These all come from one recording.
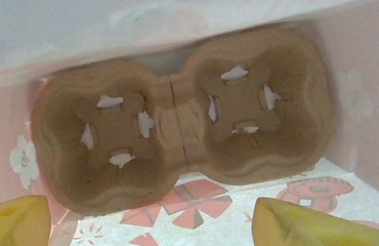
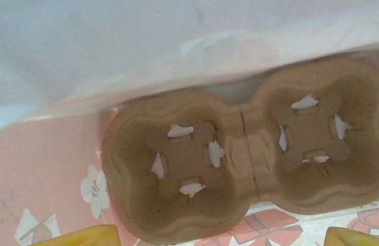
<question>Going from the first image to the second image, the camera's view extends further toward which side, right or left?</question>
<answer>left</answer>
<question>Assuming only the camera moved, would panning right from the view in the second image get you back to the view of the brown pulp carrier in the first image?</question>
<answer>yes</answer>
